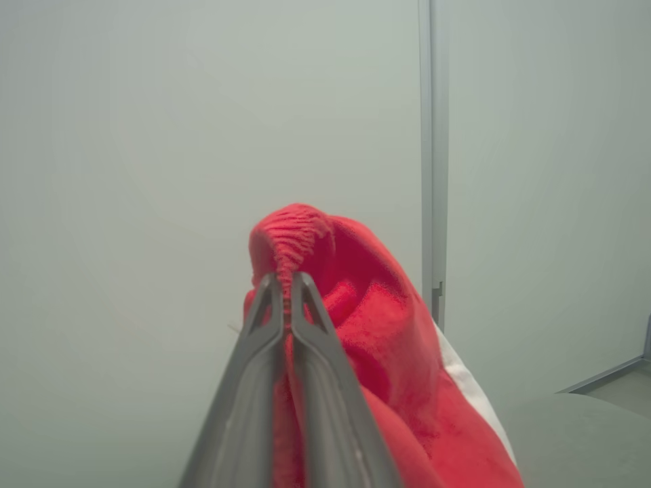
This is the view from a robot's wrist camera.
(1) What depth would a depth sensor at the camera report for the surface at (554,70)? (Unit: centimetres)
Solution: 80.6cm
(2) is the surface at (143,327) more distant from the lens than the surface at (20,187)
Reply YES or NO.
Solution: YES
(3) how far apart the surface at (143,327) and the surface at (232,79)
(Unit: centimetres)
Solution: 42.7cm
